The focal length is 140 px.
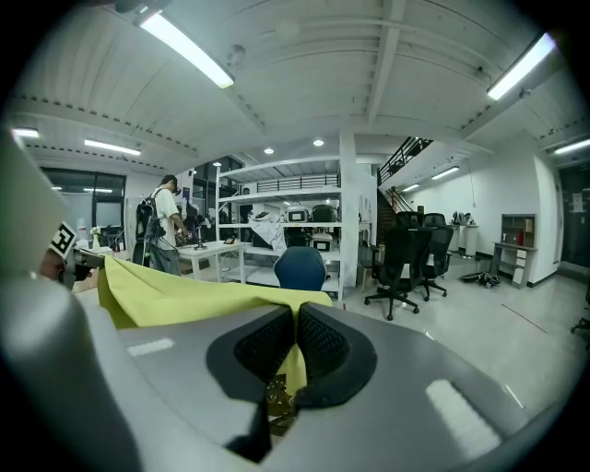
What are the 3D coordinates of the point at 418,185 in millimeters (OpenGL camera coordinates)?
(4666, 1827, -4134)

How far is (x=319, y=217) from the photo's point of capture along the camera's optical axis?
5.852ft

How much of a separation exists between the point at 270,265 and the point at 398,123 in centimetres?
337.1

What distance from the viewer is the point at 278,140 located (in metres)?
2.229

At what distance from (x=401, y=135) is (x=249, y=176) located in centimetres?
264.1

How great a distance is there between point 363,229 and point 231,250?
3.742 metres

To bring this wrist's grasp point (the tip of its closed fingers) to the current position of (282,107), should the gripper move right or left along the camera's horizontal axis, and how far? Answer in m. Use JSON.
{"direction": "left", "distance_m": 0.207}

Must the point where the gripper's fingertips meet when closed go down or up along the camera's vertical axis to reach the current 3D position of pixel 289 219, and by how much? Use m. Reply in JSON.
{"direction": "up", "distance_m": 0.242}

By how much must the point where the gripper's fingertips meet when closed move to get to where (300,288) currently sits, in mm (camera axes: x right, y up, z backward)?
(36, -394, -989)

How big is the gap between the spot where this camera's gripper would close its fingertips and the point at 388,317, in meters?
1.688

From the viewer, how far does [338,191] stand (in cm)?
160.5

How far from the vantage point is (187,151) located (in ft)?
7.965

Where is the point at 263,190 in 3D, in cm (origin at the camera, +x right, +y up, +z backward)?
(-204.3, 265.4, -818.4)

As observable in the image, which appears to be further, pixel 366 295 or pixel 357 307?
pixel 366 295

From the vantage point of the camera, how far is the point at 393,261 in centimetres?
122.5

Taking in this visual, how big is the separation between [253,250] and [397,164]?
246.43 inches

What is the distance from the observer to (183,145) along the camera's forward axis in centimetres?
226.5

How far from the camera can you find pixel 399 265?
46.31 inches

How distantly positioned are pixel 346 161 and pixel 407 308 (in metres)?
2.139

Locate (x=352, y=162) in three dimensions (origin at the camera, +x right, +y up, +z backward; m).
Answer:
(0.825, 1.045, -1.838)

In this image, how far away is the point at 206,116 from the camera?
1.628 meters

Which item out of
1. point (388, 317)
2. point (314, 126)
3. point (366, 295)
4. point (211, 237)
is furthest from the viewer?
point (211, 237)

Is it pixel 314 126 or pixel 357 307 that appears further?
pixel 314 126

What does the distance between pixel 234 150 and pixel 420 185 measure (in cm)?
629.0

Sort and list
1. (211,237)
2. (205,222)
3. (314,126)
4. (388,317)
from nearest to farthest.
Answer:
(388,317), (205,222), (314,126), (211,237)

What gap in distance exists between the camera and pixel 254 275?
6.995 feet
